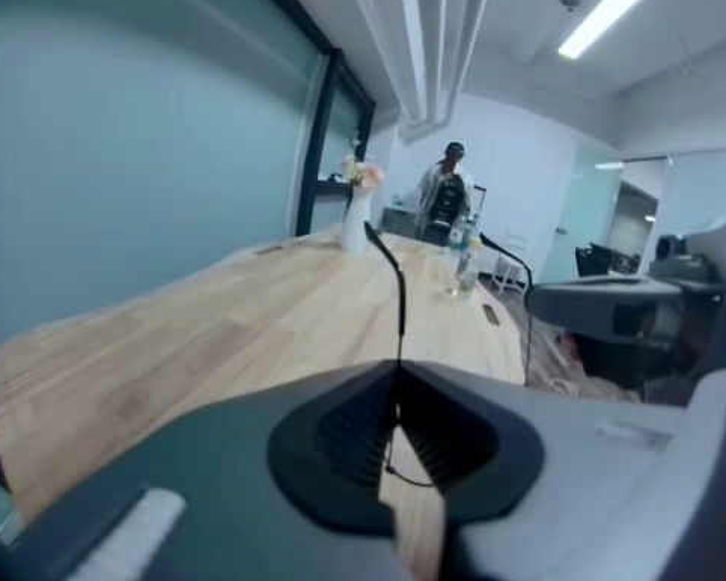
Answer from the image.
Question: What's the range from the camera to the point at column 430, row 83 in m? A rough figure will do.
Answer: 1.5 m, roughly.

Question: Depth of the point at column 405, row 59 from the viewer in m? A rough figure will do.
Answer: 1.2 m or so.

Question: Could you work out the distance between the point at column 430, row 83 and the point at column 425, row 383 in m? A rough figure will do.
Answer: I get 2.4 m.

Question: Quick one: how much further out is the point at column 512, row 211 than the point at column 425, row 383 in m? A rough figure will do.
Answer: Depth difference is 2.5 m.

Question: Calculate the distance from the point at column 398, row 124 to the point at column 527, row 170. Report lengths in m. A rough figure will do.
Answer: approx 2.0 m

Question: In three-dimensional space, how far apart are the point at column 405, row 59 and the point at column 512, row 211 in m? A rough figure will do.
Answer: approx 2.4 m

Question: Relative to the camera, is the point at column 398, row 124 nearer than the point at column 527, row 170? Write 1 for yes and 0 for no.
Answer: 1

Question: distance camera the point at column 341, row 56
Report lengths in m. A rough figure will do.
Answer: Looks like 1.0 m.

